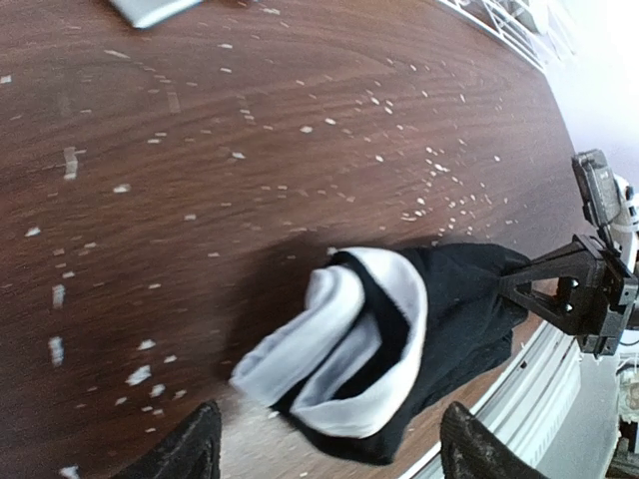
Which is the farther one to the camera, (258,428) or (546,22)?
(546,22)

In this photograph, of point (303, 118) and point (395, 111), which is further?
point (395, 111)

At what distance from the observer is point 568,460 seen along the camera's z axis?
339 millimetres

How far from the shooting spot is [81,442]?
0.099 m

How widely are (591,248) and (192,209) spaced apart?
281 millimetres

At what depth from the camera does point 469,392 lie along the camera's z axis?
0.228 metres

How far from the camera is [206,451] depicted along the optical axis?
6.9cm

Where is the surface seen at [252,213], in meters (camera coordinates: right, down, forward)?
(-0.037, -0.017, 0.158)

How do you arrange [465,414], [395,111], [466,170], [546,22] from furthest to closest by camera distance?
[546,22]
[466,170]
[395,111]
[465,414]

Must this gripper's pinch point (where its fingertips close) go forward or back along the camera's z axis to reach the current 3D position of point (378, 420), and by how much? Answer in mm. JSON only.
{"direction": "forward", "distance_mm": 33}

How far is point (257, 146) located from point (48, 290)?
121 millimetres

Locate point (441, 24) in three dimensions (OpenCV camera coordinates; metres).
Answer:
(0.124, -0.246, 0.298)

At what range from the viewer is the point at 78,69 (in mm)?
117

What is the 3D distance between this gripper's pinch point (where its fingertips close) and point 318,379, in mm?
41

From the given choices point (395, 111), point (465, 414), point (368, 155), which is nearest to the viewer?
point (465, 414)

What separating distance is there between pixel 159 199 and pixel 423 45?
270mm

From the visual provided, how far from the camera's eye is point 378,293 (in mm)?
145

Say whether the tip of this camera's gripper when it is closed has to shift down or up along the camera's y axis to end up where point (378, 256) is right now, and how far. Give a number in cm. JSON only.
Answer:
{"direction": "up", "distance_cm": 4.9}

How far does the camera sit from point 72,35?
114 mm

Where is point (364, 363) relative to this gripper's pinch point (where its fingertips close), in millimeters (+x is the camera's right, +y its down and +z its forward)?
(15, -3, 45)

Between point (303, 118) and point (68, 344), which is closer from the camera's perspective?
point (68, 344)

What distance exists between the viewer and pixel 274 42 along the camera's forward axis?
179mm

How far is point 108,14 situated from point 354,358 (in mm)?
220

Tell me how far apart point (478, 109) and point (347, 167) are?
0.198 m

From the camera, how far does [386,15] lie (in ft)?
0.809

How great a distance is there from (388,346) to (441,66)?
10.55 inches

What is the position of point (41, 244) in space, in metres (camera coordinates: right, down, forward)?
(-0.119, -0.002, 0.104)
